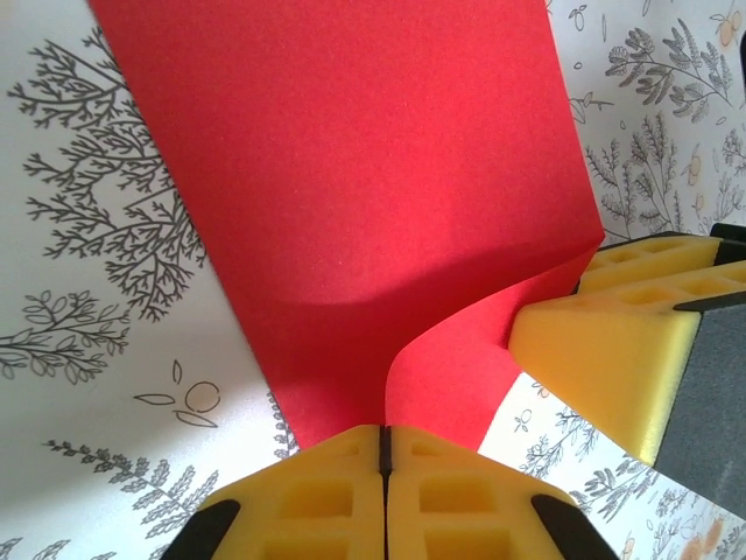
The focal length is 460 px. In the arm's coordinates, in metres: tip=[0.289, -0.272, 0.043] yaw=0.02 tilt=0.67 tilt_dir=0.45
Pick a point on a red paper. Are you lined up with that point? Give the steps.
Red paper: pixel (374, 158)
Going straight down, the gripper lands at: (326, 403)
Error right in the image ≈ 0.014 m
Error up in the image ≈ 0.060 m
Image right, in the arm's axes = (cos(yaw), sin(yaw)) = (cos(0.02), sin(0.02)) = (1.000, 0.020)
Image up, in the arm's axes = (-sin(yaw), cos(yaw)) = (-0.020, 1.000)
Move = error right · image right + error up · image up = 0.014 · (1.000, 0.020) + 0.060 · (-0.020, 1.000) = (0.013, 0.060) m
Target = tip + move = (0.289, -0.272) + (0.013, 0.060) = (0.302, -0.212) m
Distance to move = √(0.013² + 0.060²) = 0.061 m
Lined up (within 0.02 m)? 0.061 ≥ 0.02, so no
